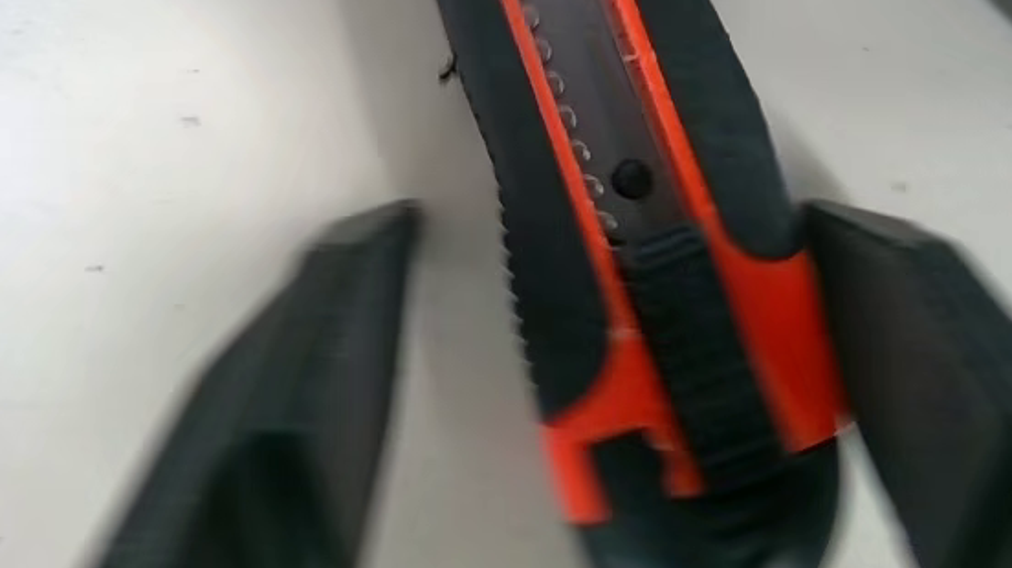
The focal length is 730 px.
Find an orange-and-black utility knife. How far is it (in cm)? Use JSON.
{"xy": [666, 288], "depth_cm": 8.5}
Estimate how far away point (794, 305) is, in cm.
8.6
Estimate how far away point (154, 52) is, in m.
0.102
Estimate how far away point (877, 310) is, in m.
0.081
